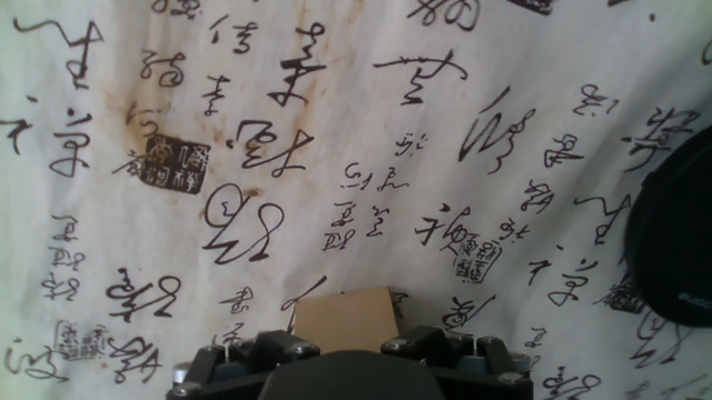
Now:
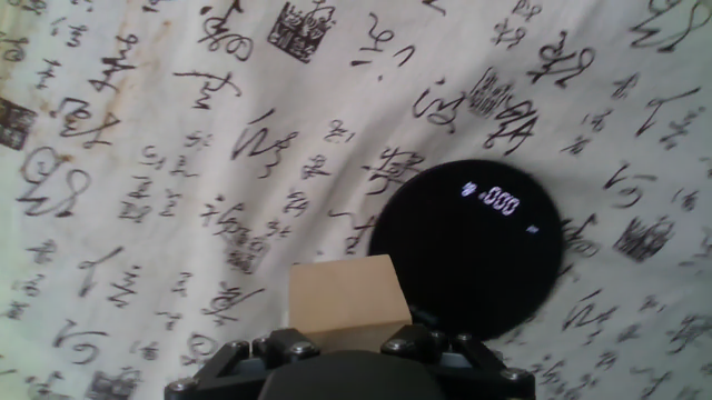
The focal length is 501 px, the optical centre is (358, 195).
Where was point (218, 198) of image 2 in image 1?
[442, 209]
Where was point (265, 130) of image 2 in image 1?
[498, 116]
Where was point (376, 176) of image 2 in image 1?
[639, 147]
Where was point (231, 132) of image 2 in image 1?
[455, 127]
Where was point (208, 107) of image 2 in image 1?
[421, 100]
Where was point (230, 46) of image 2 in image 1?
[450, 13]
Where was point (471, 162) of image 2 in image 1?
out of view
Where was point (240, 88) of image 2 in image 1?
[466, 68]
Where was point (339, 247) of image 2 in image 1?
[587, 238]
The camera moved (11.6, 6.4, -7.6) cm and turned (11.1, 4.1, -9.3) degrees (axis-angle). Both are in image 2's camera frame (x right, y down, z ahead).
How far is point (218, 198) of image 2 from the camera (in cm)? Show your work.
Same point in image 1: (442, 209)
Lens distortion: small
With the camera's turn undone = (442, 209) rotated by (-11.1, -4.1, 9.3) degrees = (396, 318)
Parallax in x = 396 - 218 = 178 px
Pixels from centre = 396 - 358 = 38 px
Depth = (focal length × move right - pixels from centre × move ahead) / parallax = (501 × 11.6 - 38 × (-7.6)) / 178 = (5811.6 - (-288.8)) / 178 = 6100.4 / 178 = 34.3 cm
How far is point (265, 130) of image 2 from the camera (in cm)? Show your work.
Same point in image 1: (498, 116)
Lens distortion: small
With the camera's turn undone = (498, 116) rotated by (-11.1, -4.1, 9.3) degrees = (462, 234)
Parallax in x = 462 - 265 = 197 px
Pixels from centre = 462 - 358 = 104 px
Depth = (focal length × move right - pixels from centre × move ahead) / parallax = (501 × 11.6 - 104 × (-7.6)) / 197 = (5811.6 - (-790.4)) / 197 = 6602 / 197 = 33.5 cm
